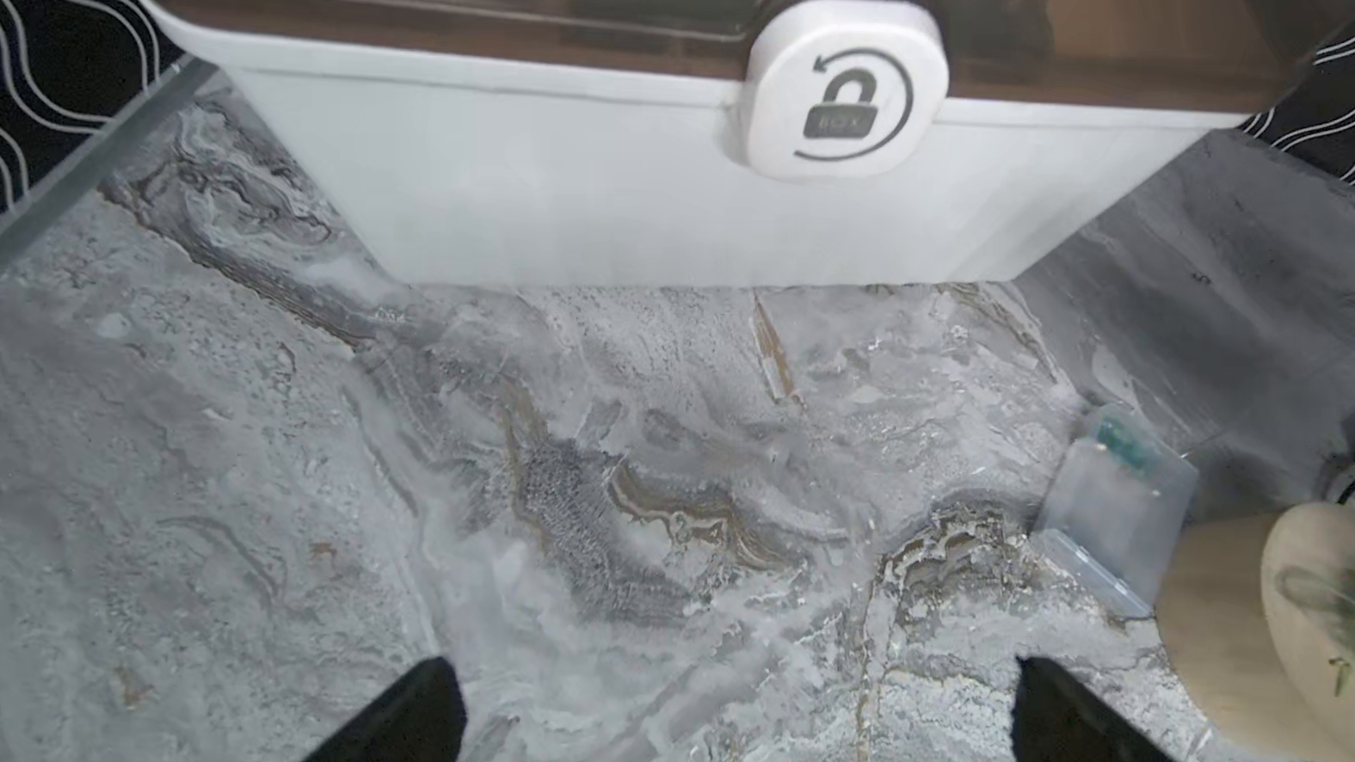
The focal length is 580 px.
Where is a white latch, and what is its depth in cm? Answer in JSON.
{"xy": [846, 69], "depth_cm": 13.9}
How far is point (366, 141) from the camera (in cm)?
16.4
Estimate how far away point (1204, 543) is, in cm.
25.5
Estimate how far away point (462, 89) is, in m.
0.147
